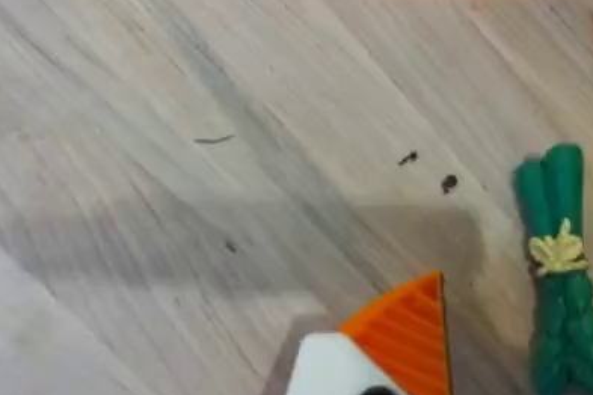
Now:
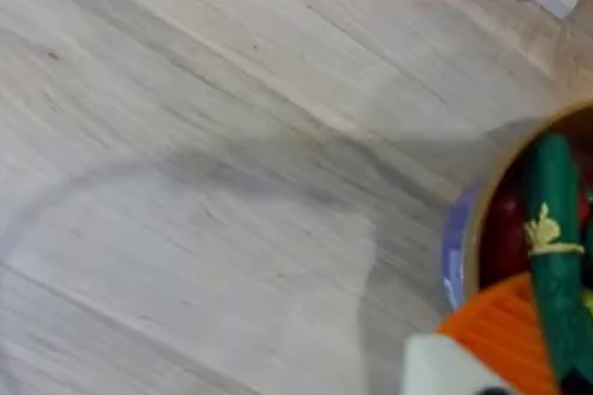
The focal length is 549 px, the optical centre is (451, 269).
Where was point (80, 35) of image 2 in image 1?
[272, 228]
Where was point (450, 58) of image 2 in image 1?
out of view
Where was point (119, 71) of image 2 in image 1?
[305, 282]
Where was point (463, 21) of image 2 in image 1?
out of view
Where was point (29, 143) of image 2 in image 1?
[157, 356]
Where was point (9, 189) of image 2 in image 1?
out of view
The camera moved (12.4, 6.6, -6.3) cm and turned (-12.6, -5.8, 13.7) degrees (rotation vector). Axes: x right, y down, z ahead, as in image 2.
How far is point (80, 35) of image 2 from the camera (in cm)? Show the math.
Same point in image 1: (272, 228)
Lens distortion: small
Without the rotation = (272, 228) rotated by (12.6, 5.8, -13.7) degrees = (308, 145)
Parallax in x = 308 - 80 = 228 px
Pixels from centre = 308 - 451 = -143 px
Depth = (focal length * move right - pixels from centre * move ahead) / parallax = (549 * 12.4 - (-143) * (-6.3)) / 228 = (6807.6 - 900.9) / 228 = 5906.7 / 228 = 25.9 cm
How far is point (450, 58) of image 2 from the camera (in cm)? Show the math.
Same point in image 1: out of view, so can't triangulate
Depth ≈ 30.0 cm
